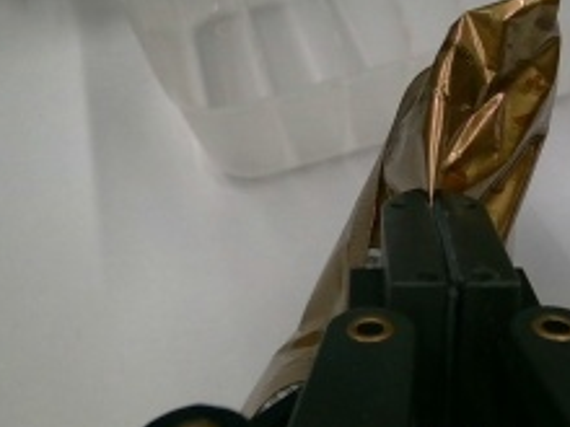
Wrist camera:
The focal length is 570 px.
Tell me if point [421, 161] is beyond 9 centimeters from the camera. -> Yes
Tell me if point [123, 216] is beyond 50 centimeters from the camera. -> No
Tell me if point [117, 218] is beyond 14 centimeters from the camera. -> Yes
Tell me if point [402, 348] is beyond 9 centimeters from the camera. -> No
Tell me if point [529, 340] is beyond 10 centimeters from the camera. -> No
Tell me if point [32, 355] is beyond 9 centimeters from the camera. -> Yes
